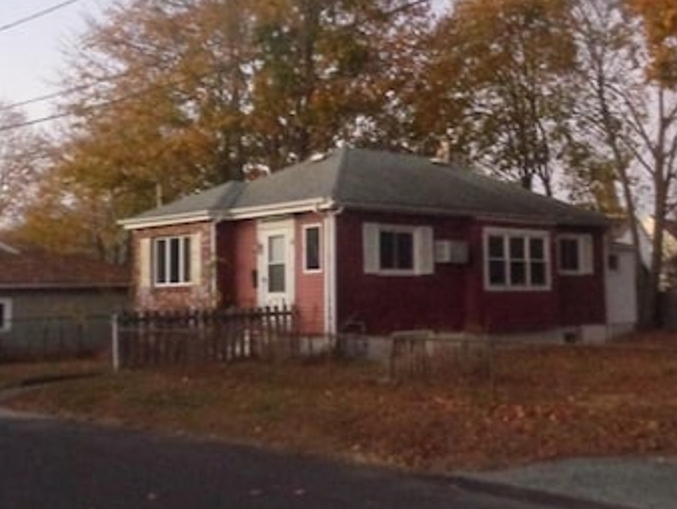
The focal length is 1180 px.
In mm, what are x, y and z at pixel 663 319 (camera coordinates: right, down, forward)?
(11836, 2367, 42528)

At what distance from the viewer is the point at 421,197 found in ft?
91.8

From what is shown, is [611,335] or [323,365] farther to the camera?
[611,335]

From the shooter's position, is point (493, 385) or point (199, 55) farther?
point (199, 55)

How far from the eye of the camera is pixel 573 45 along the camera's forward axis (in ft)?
135

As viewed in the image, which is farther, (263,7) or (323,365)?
(263,7)

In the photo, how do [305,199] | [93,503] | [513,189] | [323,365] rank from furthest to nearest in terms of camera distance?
[513,189] → [305,199] → [323,365] → [93,503]

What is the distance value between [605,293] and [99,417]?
19708 millimetres

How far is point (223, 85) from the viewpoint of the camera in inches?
1526

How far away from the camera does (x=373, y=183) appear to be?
2776cm

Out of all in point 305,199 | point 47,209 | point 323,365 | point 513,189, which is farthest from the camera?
point 47,209

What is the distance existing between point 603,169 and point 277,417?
29.8m

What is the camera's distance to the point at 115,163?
129 feet

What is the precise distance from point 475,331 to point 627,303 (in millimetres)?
10082

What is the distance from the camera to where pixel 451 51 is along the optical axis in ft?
134

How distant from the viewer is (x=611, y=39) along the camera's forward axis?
40319 millimetres

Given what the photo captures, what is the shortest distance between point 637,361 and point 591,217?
38.9 feet

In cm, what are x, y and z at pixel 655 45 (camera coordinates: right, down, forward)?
(659, -434, 2408)

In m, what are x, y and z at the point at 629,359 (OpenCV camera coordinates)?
(5.50, 1.98, 22.14)

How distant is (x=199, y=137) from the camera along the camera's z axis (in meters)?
38.0

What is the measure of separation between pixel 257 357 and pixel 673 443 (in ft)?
37.6

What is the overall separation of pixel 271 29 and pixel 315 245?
43.8ft

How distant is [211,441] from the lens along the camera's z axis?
1503 cm
